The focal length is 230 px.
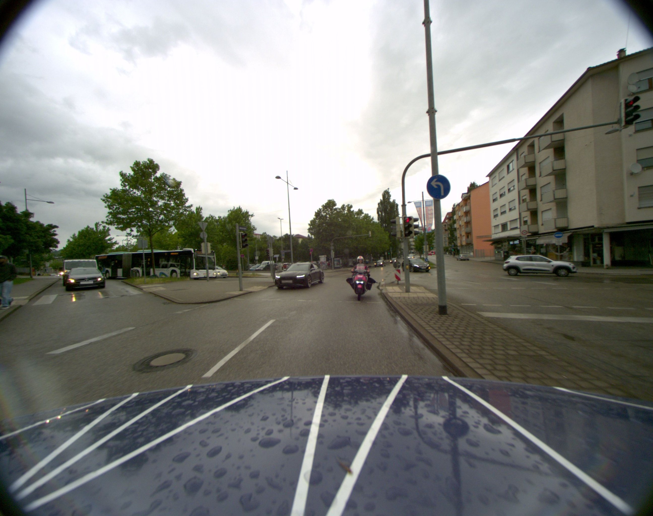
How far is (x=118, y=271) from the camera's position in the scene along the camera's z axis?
82.6 ft

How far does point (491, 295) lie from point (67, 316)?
50.5ft

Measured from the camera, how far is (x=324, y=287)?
13.9 m

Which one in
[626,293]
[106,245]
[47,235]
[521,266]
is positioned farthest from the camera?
[106,245]

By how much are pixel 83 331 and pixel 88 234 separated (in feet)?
178

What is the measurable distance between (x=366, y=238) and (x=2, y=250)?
53.3 metres

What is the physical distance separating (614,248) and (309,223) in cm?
3736

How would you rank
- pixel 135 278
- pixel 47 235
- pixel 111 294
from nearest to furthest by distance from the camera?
pixel 111 294, pixel 135 278, pixel 47 235

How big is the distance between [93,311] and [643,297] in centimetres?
1954

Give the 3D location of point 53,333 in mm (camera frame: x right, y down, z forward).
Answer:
(-6948, 1857, 5803)

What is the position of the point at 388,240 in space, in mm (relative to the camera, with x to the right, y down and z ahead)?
(20840, -6910, 78429)

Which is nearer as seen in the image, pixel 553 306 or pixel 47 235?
pixel 553 306

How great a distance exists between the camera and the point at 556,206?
80.4 ft

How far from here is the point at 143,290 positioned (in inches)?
539

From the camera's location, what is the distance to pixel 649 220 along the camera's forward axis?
1720 centimetres

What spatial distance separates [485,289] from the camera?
1103cm

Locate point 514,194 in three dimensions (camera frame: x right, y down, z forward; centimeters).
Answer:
(2813, -996, 3459)

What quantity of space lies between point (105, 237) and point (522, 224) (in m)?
71.7

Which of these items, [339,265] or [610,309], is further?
[339,265]

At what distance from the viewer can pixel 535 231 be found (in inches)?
1102

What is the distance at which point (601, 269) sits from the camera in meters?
19.0

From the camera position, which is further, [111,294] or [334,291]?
[111,294]

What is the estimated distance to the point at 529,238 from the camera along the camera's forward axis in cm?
3008
